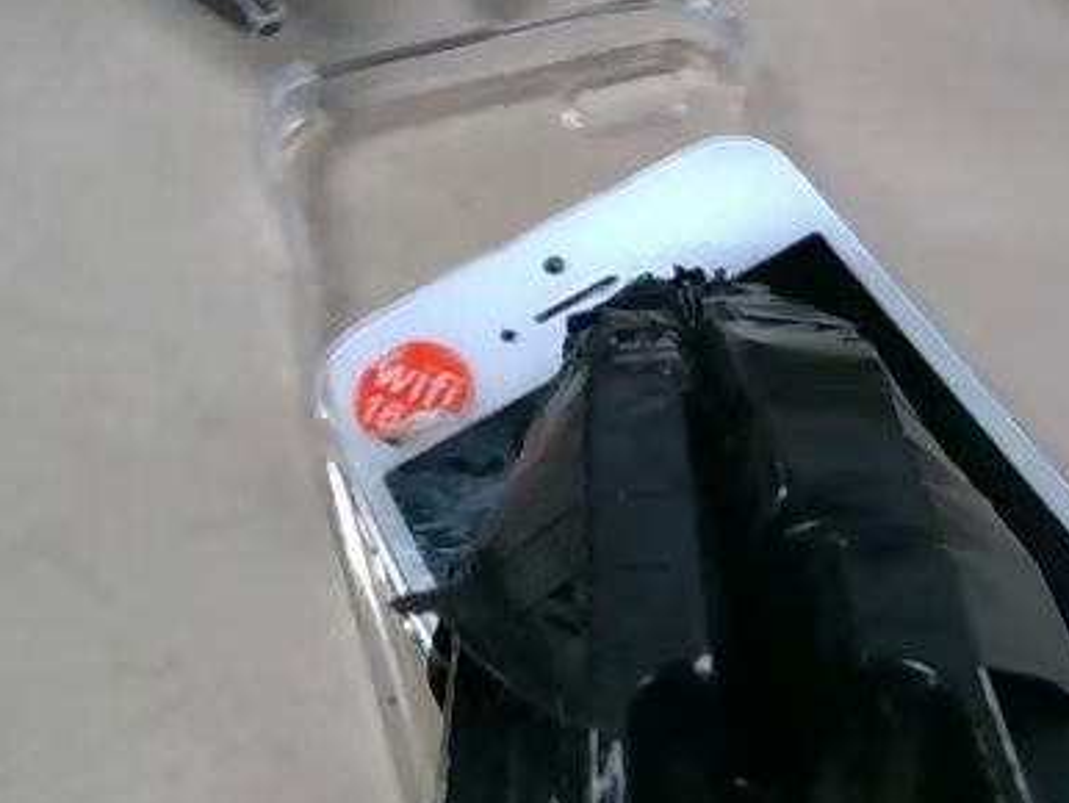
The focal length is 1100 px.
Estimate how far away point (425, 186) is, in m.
0.123
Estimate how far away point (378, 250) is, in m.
0.119
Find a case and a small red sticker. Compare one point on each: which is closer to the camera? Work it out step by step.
Case: pixel (416, 156), depth: about 12.5 cm
Small red sticker: pixel (416, 386), depth: about 10.3 cm
Compare the depths: 10.3 < 12.5
Closer to the camera: small red sticker
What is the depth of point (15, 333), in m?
0.108
